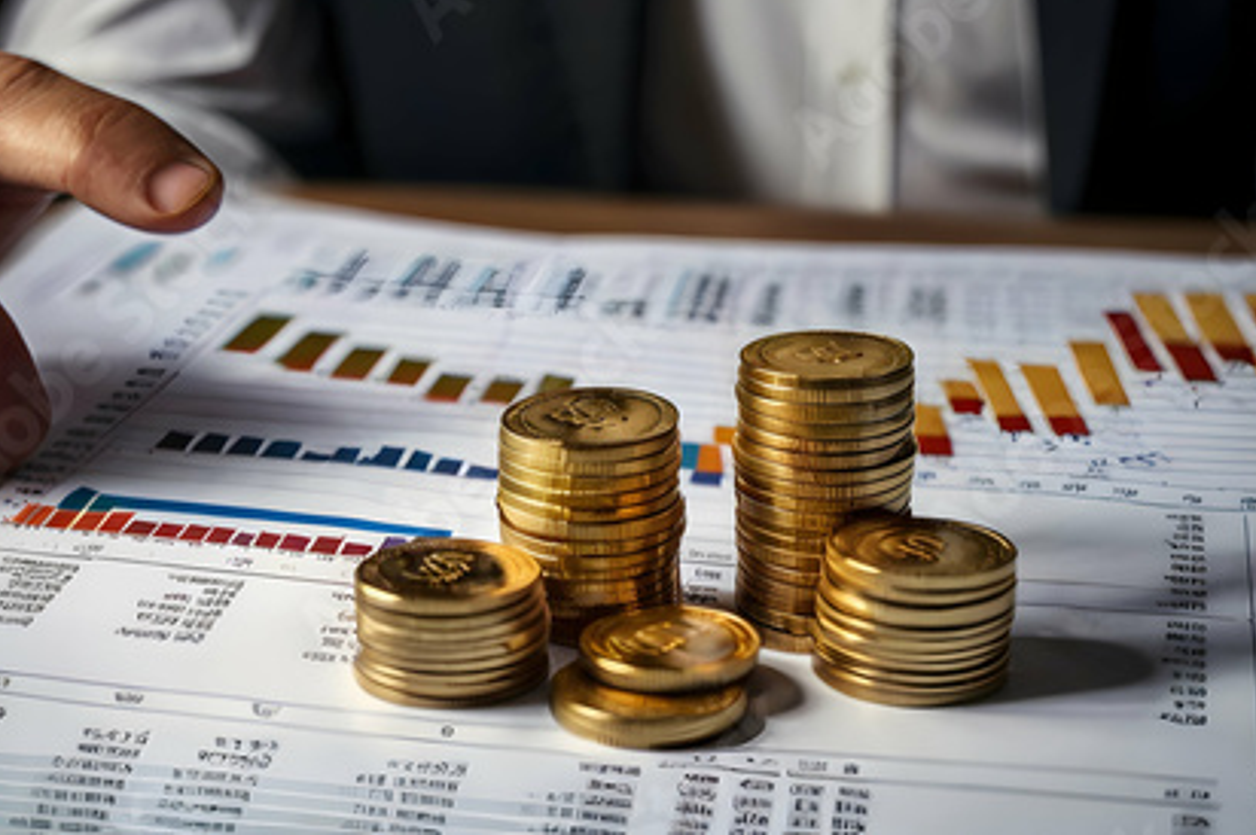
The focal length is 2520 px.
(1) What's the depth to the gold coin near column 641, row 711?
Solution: 32.7 centimeters.
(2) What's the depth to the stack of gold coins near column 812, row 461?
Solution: 35.0 centimeters.
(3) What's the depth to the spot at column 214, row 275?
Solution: 49.6 centimeters.
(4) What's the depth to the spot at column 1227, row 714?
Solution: 33.1 centimeters.
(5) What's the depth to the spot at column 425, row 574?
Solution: 34.1 centimeters.
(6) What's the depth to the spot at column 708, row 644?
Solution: 33.8 centimeters.
